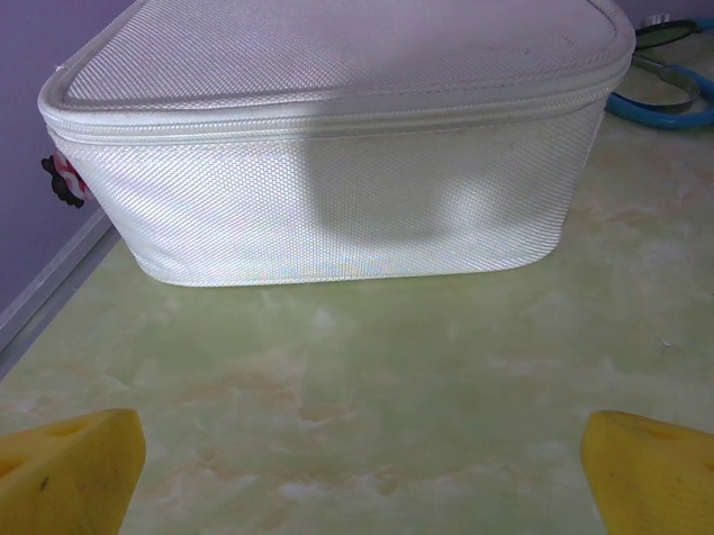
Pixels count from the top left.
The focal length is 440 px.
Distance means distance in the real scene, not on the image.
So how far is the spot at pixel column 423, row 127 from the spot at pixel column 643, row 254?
13.0 cm
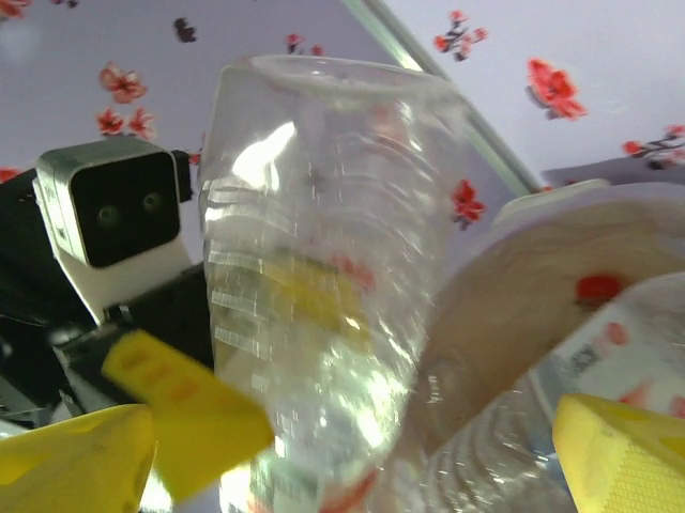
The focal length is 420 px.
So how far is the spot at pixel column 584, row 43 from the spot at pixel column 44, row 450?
66.2 cm
